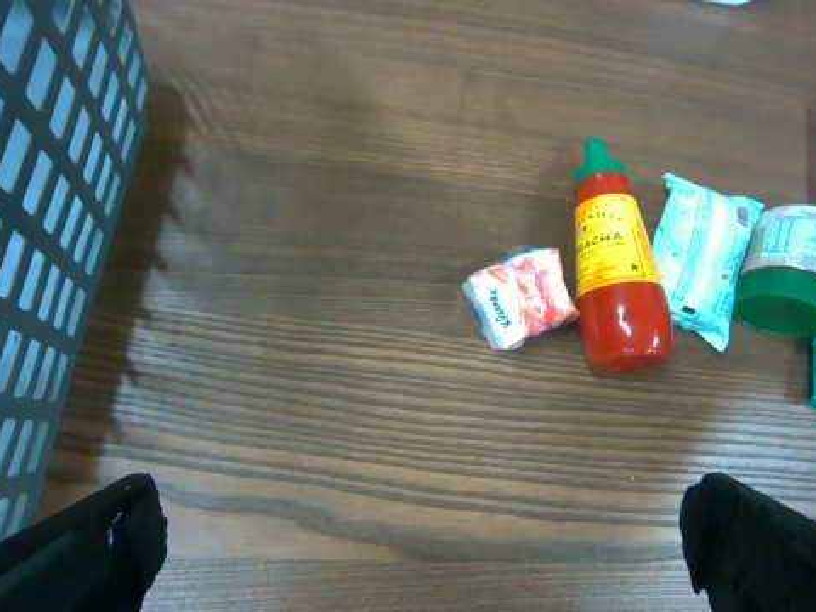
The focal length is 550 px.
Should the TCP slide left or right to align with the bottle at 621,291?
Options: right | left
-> right
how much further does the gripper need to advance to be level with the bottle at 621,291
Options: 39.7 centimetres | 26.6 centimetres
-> 26.6 centimetres
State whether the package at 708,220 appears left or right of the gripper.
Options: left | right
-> right
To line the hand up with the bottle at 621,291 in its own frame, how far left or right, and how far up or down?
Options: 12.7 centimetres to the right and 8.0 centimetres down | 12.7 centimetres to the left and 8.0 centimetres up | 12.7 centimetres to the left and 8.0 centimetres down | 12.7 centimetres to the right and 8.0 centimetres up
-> 12.7 centimetres to the right and 8.0 centimetres down
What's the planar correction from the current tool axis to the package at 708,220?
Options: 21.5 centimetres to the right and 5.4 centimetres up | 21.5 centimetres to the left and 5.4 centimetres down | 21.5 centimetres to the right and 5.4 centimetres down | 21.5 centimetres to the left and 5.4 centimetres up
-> 21.5 centimetres to the right and 5.4 centimetres down
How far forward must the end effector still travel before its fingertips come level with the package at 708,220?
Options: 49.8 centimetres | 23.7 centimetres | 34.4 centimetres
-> 34.4 centimetres
